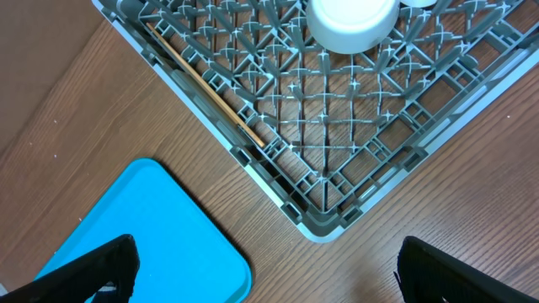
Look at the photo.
TCP correction for the small white cup at (349, 23) (m; count right and up as positive):
[0.09, 0.07]
lateral move to align with the large grey plastic dish rack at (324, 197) (m; count right as positive):
0.08
the small white cup at (349, 23) forward separation from the fingertips along the gripper's axis (m):
0.28
